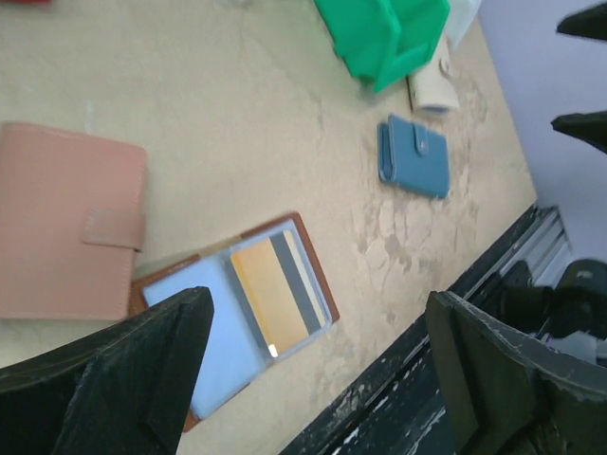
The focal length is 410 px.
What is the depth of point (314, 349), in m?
0.353
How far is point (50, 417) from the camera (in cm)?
6.5
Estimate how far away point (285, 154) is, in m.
0.364
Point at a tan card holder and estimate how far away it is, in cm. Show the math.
Pixel: (61, 227)
Edge pixels: (43, 318), (82, 134)
Span in pixels = √((82 − 43)² + (318 − 134)²) = 188 px
True span ≈ 10.4 cm
Distance = focal length × true span ÷ span in pixels = 410 × 10.4 ÷ 188 = 22.7 cm
